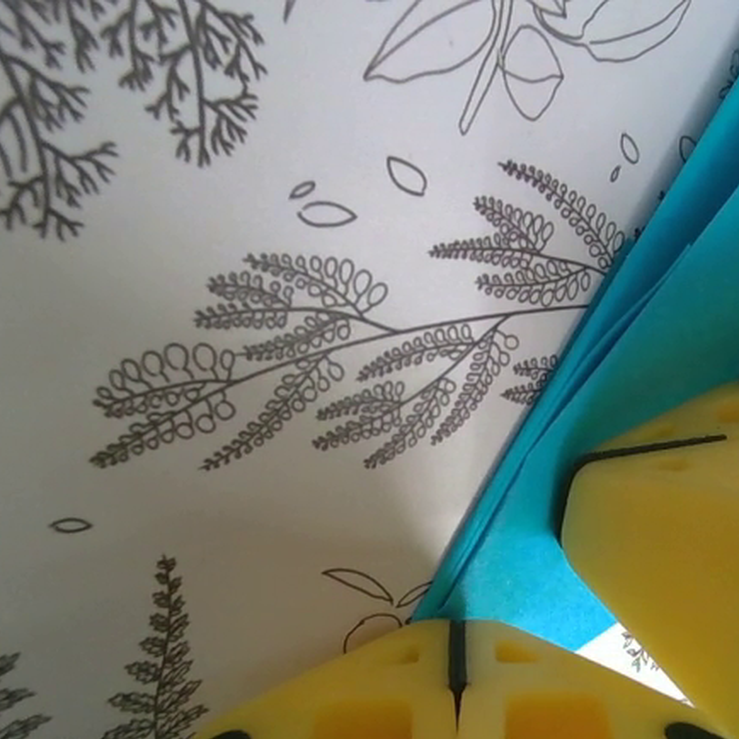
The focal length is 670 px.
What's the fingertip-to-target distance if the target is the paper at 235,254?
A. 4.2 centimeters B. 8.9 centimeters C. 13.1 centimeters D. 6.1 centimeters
D. 6.1 centimeters
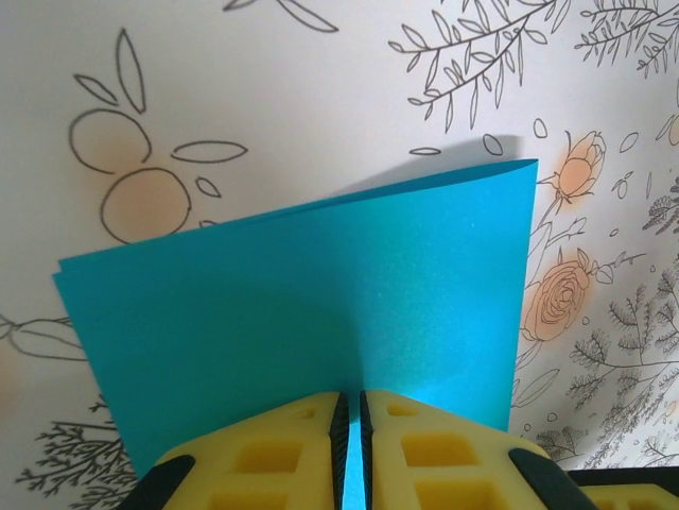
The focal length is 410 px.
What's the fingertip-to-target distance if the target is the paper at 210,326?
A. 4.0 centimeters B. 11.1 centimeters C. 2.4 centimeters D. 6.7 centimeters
A. 4.0 centimeters
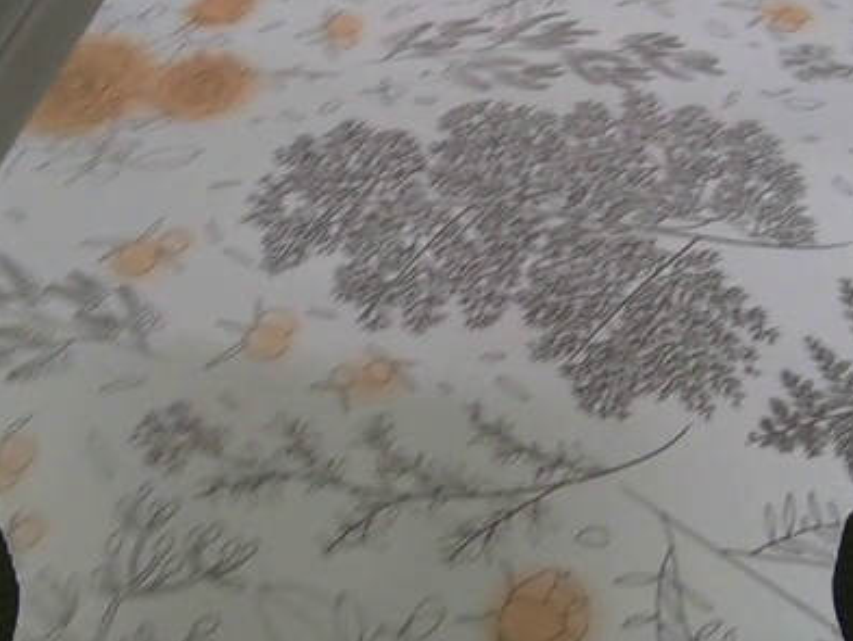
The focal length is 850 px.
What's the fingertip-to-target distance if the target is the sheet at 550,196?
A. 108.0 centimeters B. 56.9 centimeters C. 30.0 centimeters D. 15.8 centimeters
D. 15.8 centimeters
